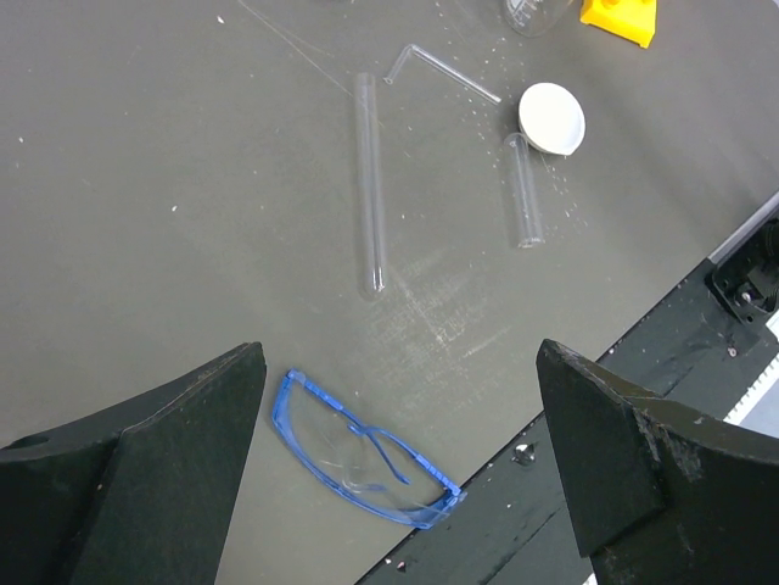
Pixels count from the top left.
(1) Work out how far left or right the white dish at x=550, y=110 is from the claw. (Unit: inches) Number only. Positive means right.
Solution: 5.2
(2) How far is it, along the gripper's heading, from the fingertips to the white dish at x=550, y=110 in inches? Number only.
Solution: 12.3
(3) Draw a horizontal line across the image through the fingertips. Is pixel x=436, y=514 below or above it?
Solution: below
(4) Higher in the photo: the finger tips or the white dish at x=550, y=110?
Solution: the white dish at x=550, y=110
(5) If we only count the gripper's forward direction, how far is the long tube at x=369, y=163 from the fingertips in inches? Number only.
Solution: 9.6
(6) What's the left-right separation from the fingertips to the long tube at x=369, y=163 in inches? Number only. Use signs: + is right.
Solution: -1.0
